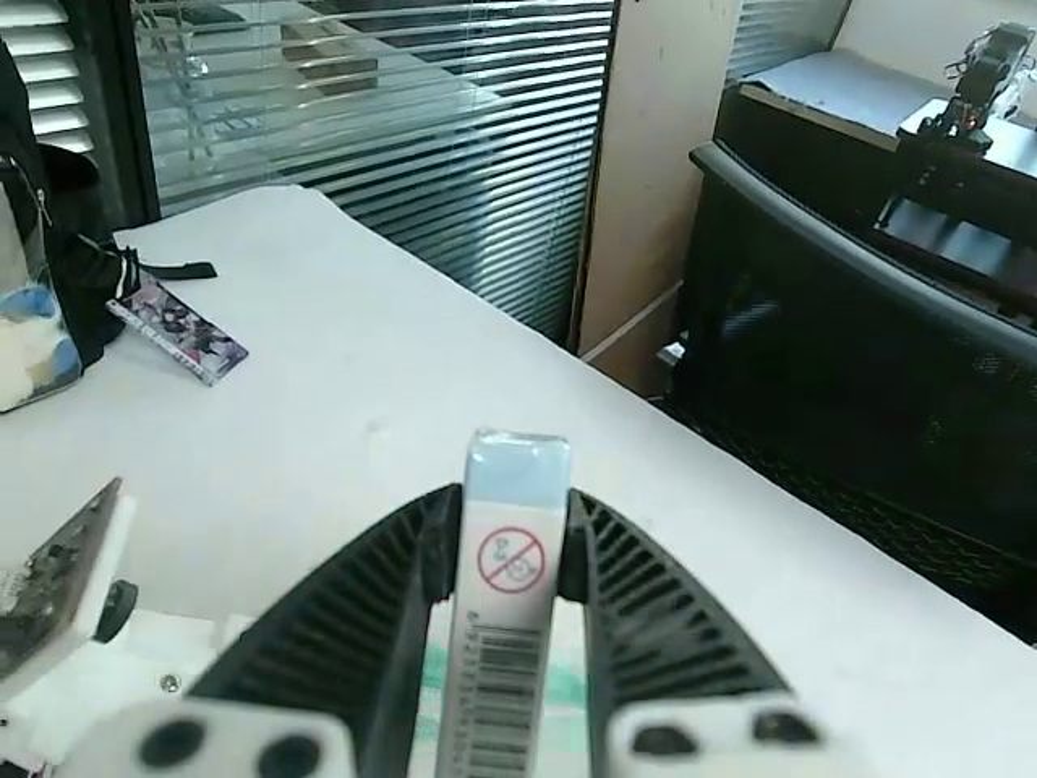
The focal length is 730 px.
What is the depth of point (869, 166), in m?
1.415
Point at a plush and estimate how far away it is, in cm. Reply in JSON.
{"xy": [36, 326], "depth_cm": 49.6}
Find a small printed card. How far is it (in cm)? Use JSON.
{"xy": [179, 329], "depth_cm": 58.2}
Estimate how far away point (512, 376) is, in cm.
64.2
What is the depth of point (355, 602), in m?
0.101
